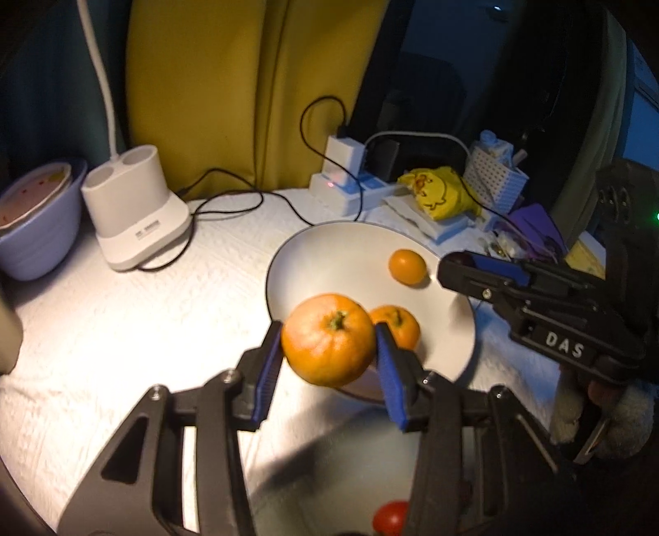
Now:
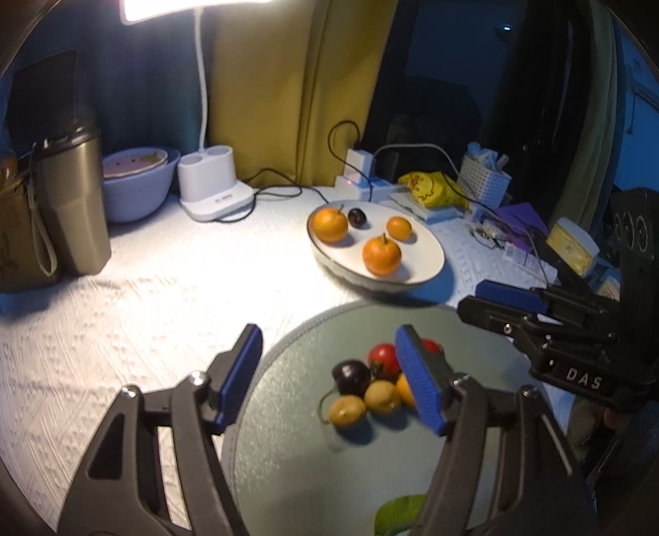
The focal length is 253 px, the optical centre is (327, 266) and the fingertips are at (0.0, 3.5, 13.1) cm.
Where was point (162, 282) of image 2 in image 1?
[74, 397]
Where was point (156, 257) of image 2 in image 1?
[67, 342]
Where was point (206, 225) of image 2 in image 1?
[125, 277]
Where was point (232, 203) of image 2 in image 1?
[158, 238]
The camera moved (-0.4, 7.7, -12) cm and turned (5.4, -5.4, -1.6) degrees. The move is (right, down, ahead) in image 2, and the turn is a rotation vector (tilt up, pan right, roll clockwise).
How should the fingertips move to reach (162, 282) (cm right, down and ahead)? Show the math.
In image 1: (74, 397)
Lens distortion: too large to triangulate
Estimated depth ≈ 21.7 cm
Right of the camera ≈ -16.7 cm
Down from the camera ≈ 1.6 cm
Offset = (right, down, depth) - fingertips = (-16.7, 1.6, 21.7) - (0.0, 3.5, 13.1) = (-16.7, -1.9, 8.6) cm
Would the fingertips close on that exact spot? no
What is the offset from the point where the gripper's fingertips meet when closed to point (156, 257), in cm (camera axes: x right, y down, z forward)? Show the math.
In image 1: (67, 342)
Lens distortion: too large to triangulate
Estimated depth ≈ 24.2 cm
Right of the camera ≈ -19.6 cm
Down from the camera ≈ -1.1 cm
Offset = (right, down, depth) - fingertips = (-19.6, -1.1, 24.2) - (0.0, 3.5, 13.1) = (-19.6, -4.6, 11.1) cm
Would the fingertips close on that exact spot? no
